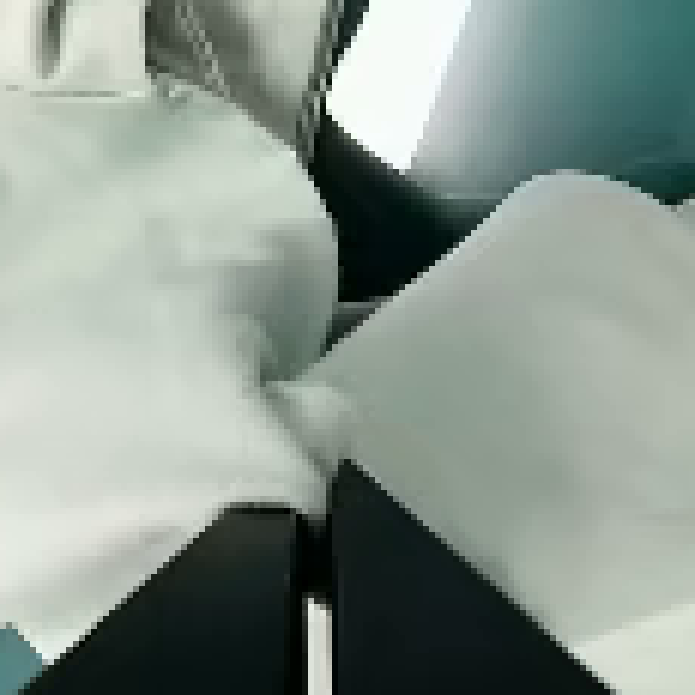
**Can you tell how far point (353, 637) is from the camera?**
4.8 inches

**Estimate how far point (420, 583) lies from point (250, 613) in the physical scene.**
0.7 inches

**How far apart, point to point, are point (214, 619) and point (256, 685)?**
0.5 inches

